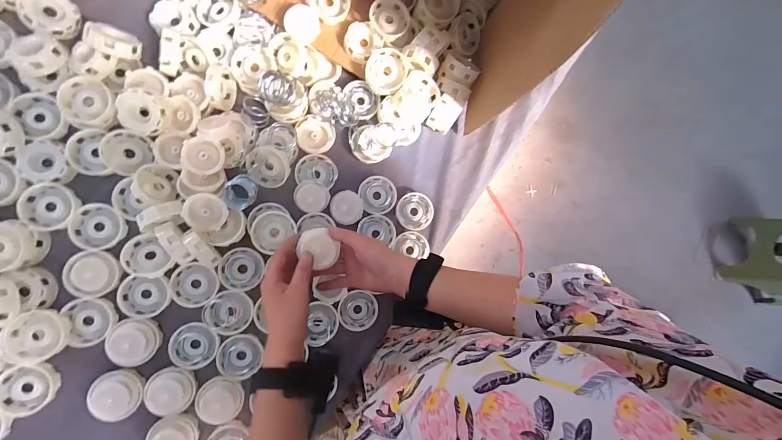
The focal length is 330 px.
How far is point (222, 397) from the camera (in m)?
0.447
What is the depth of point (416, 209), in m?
0.538
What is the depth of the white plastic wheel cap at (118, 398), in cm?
42.8
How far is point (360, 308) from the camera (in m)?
0.510
